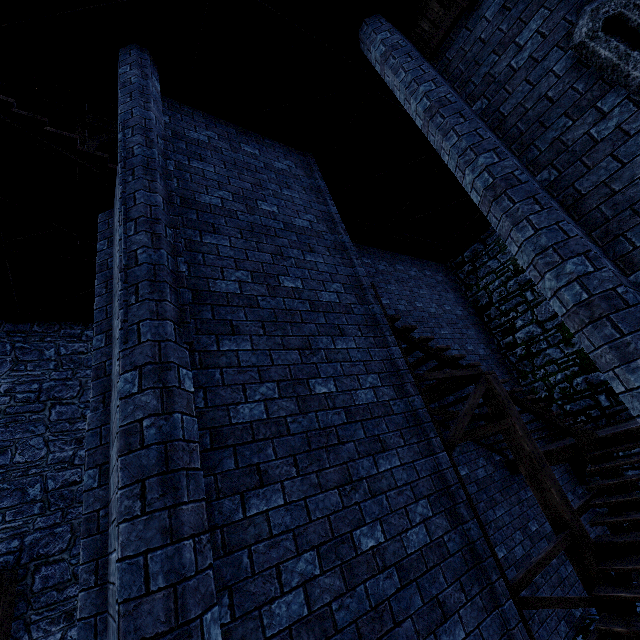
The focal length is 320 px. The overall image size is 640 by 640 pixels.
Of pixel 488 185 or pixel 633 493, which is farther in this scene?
pixel 633 493

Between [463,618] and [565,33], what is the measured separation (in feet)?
20.4

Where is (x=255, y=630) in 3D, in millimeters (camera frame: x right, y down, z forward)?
(-446, 2147, 2213)

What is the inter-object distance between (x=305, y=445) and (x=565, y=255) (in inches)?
116

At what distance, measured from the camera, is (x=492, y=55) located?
4.25 metres

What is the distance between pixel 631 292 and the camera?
8.77 ft

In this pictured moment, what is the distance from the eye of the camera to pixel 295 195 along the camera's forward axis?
565 centimetres

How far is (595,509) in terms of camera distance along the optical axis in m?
8.74

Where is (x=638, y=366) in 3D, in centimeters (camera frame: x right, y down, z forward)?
(240, 35, 241)

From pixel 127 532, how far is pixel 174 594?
0.43 meters

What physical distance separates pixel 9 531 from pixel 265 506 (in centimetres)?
770

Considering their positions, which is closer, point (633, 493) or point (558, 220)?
point (558, 220)

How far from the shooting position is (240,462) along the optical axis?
2.76m

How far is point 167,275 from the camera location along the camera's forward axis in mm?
2775

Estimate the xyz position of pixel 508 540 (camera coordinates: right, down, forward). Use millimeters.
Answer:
(3845, 4498, 6527)

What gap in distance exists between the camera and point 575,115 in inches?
137

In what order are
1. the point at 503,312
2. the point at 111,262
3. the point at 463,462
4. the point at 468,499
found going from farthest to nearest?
the point at 503,312 → the point at 463,462 → the point at 111,262 → the point at 468,499

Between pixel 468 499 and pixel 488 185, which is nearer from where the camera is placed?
pixel 488 185

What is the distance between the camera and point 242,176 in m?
5.12

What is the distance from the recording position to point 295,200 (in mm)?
5562

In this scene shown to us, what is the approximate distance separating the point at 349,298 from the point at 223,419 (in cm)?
265

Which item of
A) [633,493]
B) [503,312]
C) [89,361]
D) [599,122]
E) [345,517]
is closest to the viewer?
[345,517]

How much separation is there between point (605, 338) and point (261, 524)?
3.15 metres
